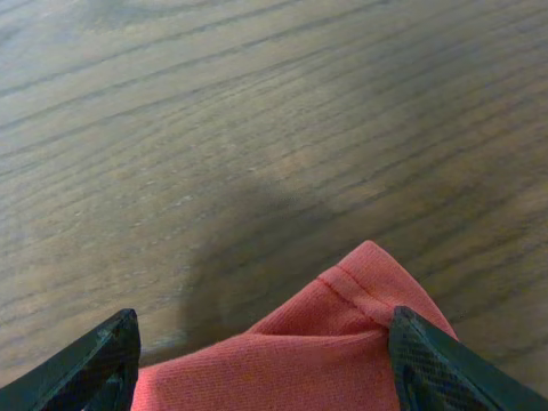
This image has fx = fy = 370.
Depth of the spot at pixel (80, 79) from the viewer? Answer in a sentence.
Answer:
The scene depth at the spot at pixel (80, 79) is 17.1 cm.
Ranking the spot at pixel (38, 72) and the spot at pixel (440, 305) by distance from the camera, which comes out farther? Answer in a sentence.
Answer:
Measured from the camera, the farther of the spot at pixel (38, 72) and the spot at pixel (440, 305) is the spot at pixel (38, 72).
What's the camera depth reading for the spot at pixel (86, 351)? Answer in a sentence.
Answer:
The image puts the spot at pixel (86, 351) at a depth of 7.1 cm.
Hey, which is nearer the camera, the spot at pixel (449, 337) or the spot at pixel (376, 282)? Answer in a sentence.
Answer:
Of the spot at pixel (449, 337) and the spot at pixel (376, 282), the one in front from the camera's view is the spot at pixel (449, 337).
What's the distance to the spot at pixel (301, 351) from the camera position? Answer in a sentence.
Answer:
The spot at pixel (301, 351) sits 10.3 cm from the camera.
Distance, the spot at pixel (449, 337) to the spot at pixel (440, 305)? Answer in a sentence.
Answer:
The distance from the spot at pixel (449, 337) to the spot at pixel (440, 305) is 2.6 cm.
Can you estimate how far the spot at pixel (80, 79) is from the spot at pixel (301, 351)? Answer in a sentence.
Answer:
A straight line from the spot at pixel (301, 351) to the spot at pixel (80, 79) would be 15.7 cm long.
